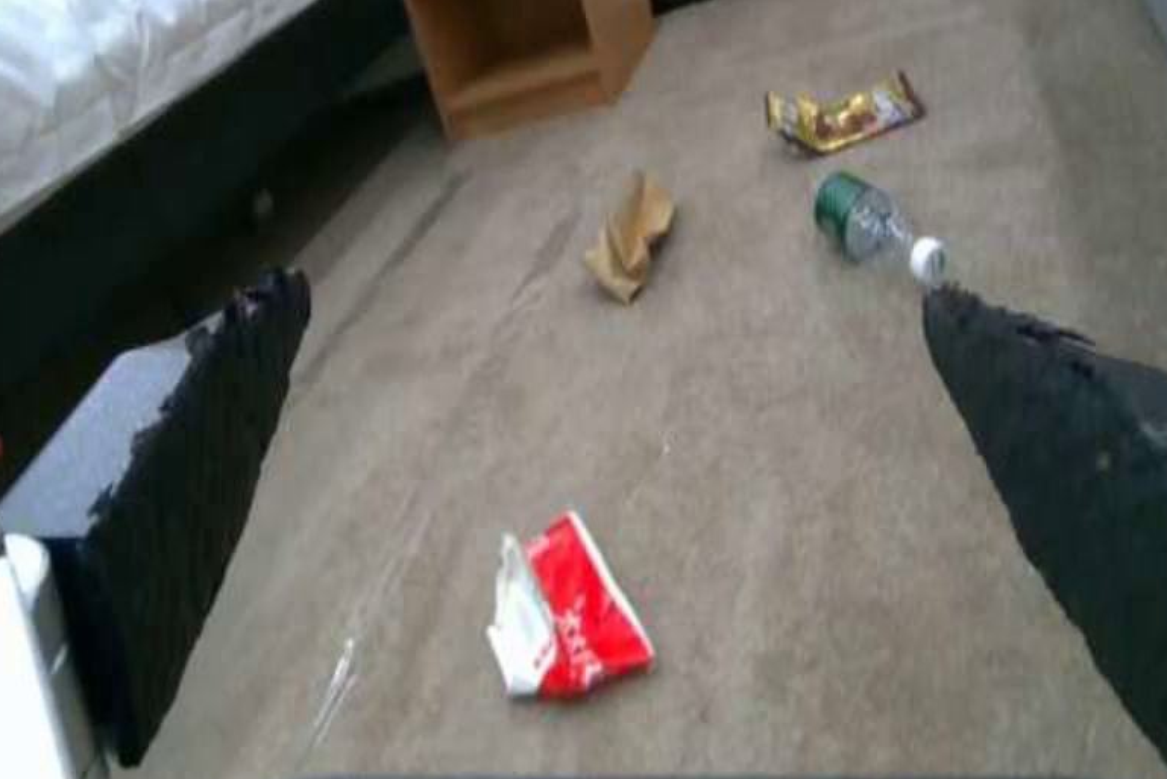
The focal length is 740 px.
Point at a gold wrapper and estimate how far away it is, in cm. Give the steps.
Location: (824, 128)
Edge pixels: (769, 128), (919, 103)
Apparent span = √((919 − 769)² + (128 − 103)²) = 152 px
Real span ≈ 19.6 cm
Distance = focal length × real span ÷ apparent span = 740 × 19.6 ÷ 152 = 95.4 cm
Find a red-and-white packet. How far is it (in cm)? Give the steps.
Location: (566, 633)
Edge pixels: (490, 637), (616, 585)
Apparent span = √((616 − 490)² + (637 − 585)²) = 136 px
Real span ≈ 11.4 cm
Distance = focal length × real span ÷ apparent span = 740 × 11.4 ÷ 136 = 62.0 cm
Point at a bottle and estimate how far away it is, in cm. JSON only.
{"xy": [855, 211], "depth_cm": 77.1}
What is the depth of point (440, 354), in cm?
100.1
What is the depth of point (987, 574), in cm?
50.2
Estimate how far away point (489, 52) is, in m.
1.748
